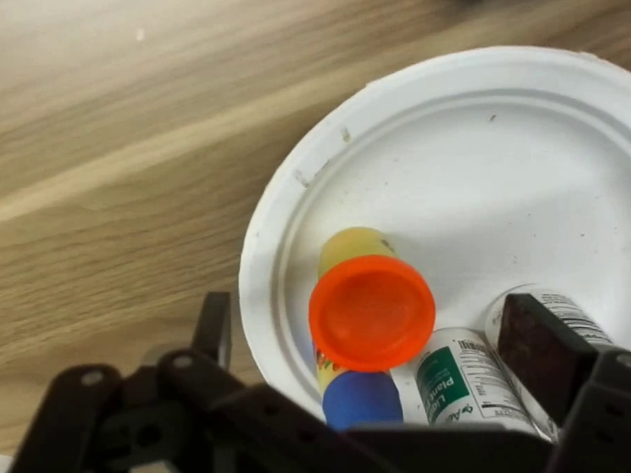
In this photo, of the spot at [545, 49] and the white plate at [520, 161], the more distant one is the white plate at [520, 161].
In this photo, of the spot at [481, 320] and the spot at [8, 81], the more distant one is the spot at [481, 320].
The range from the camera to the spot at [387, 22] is 21.6 cm.
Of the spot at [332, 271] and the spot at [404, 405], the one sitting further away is the spot at [404, 405].
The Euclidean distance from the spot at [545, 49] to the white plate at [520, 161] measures 5.2 cm.
